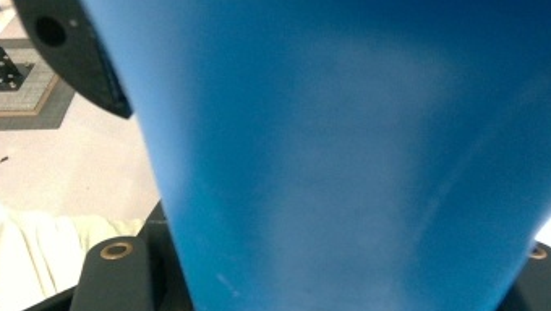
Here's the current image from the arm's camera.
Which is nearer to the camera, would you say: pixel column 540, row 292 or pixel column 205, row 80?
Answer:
pixel column 205, row 80
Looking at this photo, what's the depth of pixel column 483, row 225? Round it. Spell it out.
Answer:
five centimetres
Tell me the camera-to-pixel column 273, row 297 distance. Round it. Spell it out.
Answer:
seven centimetres
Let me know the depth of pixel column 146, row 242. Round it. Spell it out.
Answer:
eight centimetres
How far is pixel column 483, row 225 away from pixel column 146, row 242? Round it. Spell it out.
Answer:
seven centimetres
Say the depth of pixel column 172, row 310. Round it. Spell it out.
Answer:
eight centimetres
